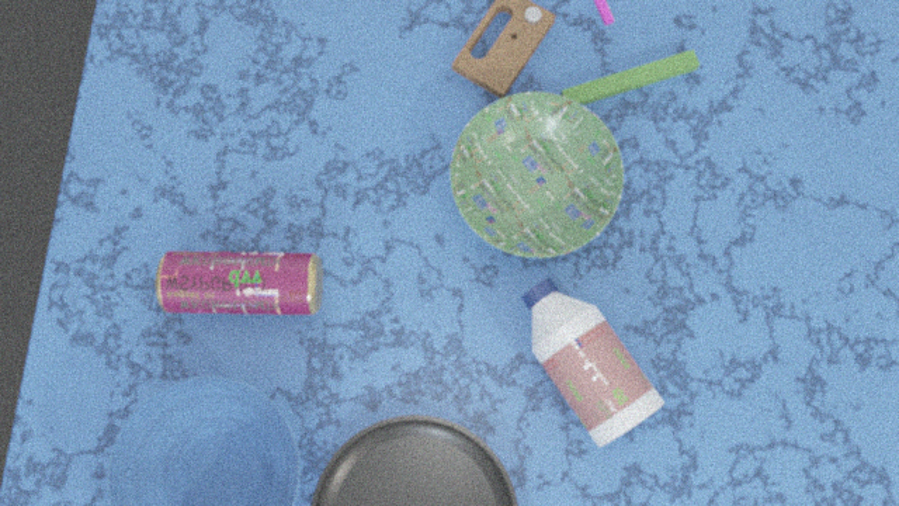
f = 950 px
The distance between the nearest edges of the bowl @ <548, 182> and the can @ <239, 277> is 5.0 in.
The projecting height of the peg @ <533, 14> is 0.3 in.
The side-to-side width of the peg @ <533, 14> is 0.6 in.
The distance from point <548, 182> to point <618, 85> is 4.4 in.
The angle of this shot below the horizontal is 77°.
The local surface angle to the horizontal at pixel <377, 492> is 0°.
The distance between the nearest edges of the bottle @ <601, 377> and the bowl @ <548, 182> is 0.7 in.
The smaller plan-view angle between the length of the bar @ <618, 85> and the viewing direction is 76°.
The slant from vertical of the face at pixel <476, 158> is 47°.
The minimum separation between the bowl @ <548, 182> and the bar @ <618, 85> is 0.8 in.
